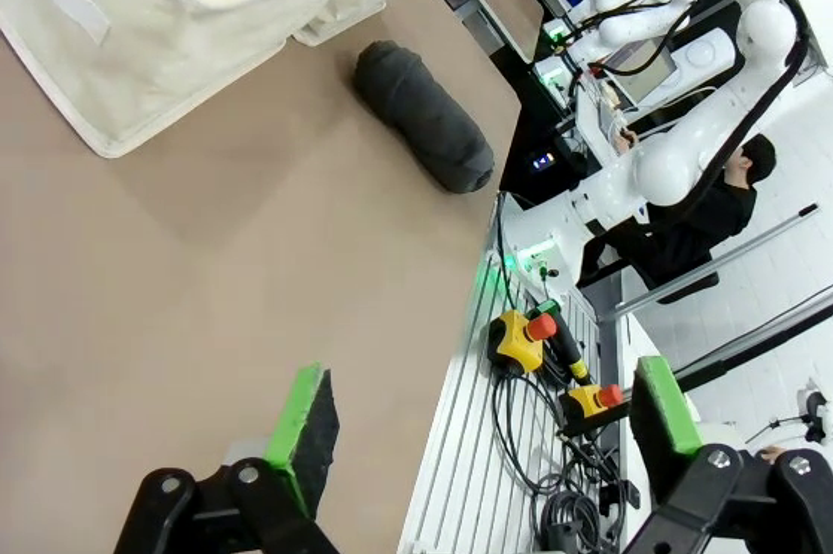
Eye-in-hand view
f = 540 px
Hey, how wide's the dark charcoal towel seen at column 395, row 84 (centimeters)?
6.9
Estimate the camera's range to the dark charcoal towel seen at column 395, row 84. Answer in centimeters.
58.1
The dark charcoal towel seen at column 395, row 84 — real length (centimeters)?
21.4
